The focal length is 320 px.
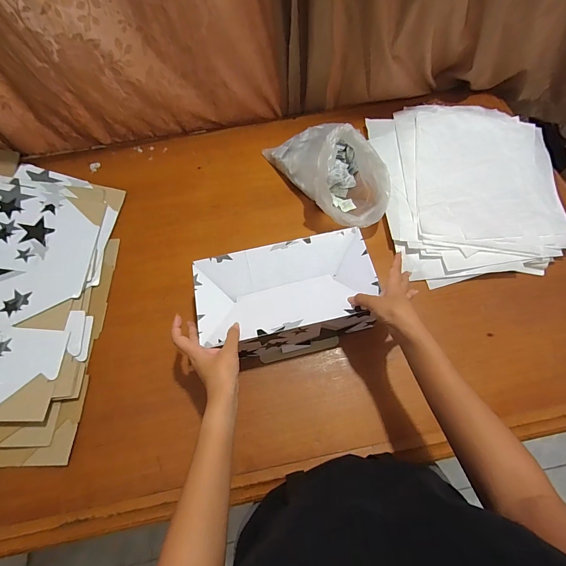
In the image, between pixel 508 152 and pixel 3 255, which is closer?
pixel 3 255

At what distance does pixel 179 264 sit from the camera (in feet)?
2.08

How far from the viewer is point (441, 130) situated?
0.69 meters

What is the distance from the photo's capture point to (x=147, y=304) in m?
0.59

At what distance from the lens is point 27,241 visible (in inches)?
22.68

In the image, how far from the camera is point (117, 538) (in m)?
1.04

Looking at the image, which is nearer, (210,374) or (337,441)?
(210,374)

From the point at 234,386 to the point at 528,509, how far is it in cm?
30.7

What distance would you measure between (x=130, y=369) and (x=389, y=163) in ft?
2.15

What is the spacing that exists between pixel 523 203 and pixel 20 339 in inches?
37.00

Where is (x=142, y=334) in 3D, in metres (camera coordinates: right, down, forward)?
(-0.255, 0.092, 0.573)

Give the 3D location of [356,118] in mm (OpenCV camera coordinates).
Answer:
(174, -390, 748)

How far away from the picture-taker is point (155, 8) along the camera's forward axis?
51.2 cm

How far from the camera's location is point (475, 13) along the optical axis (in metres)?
0.60

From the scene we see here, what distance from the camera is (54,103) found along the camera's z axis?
0.65 meters

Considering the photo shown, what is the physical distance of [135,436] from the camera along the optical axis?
0.49 m

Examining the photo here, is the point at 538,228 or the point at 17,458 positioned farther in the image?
the point at 538,228

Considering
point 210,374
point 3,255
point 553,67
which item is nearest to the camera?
point 210,374

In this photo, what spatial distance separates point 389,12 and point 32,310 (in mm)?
822

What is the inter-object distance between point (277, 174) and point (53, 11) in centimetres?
43.5

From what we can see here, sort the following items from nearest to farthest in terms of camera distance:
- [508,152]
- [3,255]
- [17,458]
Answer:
[17,458] → [3,255] → [508,152]

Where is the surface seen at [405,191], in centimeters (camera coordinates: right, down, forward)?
(25.2, -18.9, 65.0)

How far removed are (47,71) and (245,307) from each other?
56.6 centimetres
